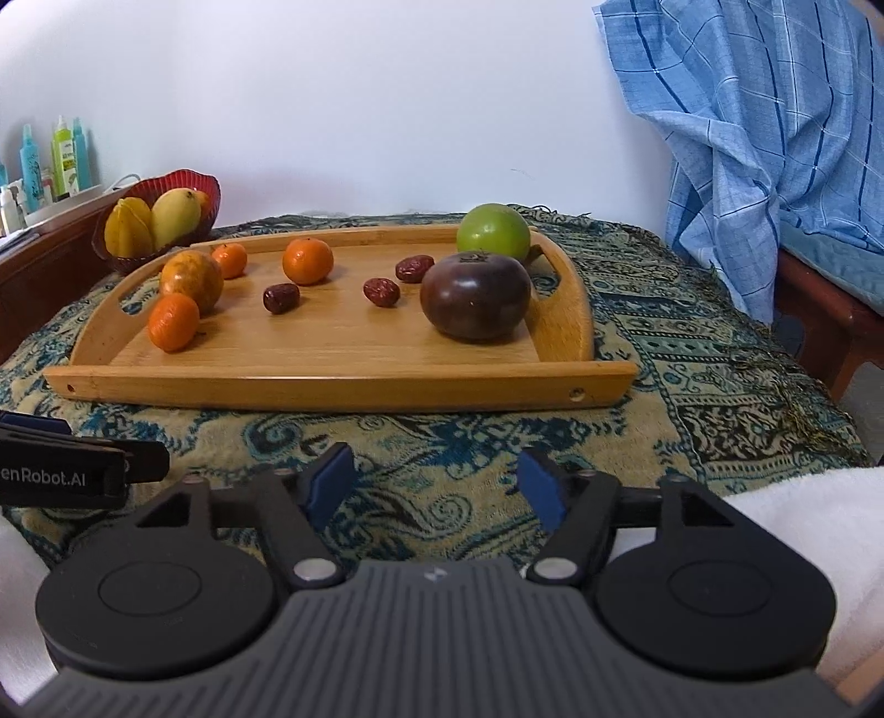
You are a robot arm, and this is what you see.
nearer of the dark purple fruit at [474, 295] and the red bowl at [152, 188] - The dark purple fruit
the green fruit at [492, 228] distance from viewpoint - 29.4 cm
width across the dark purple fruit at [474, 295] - 6.3 cm
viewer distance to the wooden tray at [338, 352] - 23.8 cm
